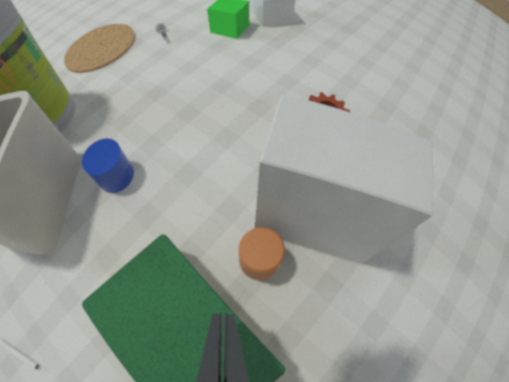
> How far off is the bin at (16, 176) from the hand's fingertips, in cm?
14.7 centimetres
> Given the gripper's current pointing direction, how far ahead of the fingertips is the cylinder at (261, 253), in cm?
4.3 centimetres
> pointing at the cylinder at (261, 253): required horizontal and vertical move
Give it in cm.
right: 2.0 centimetres, then up: 0.6 centimetres
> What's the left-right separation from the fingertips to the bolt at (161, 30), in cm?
left: 6.6 centimetres
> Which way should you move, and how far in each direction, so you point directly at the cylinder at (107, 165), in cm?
left: 7.7 centimetres, then up: 3.9 centimetres
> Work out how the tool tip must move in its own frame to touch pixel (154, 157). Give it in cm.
left: 5.3 centimetres, then up: 3.3 centimetres, then forward: 12.9 centimetres
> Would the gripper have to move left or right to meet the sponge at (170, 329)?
left
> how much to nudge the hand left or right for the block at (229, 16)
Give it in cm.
right: 0.5 centimetres
